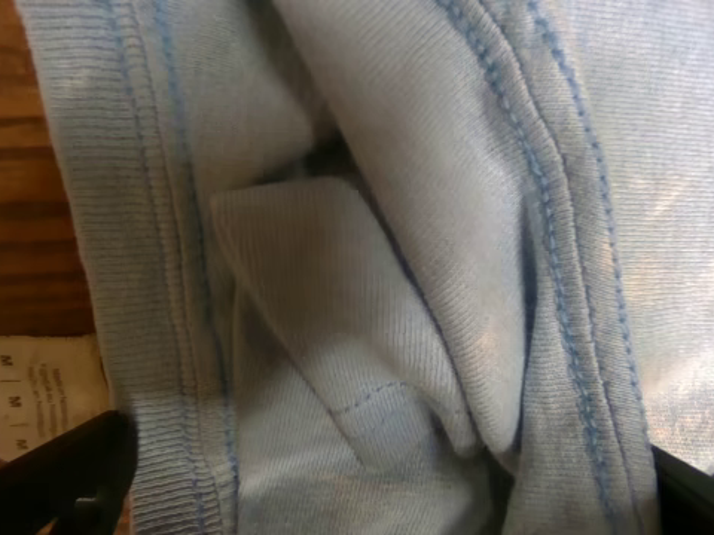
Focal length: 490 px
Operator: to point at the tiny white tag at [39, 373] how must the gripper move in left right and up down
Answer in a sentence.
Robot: Shift it 6.1 centimetres to the left and 1.3 centimetres up.
